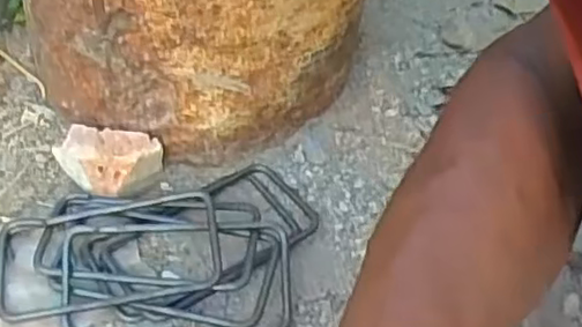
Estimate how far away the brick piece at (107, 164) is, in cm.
53.2
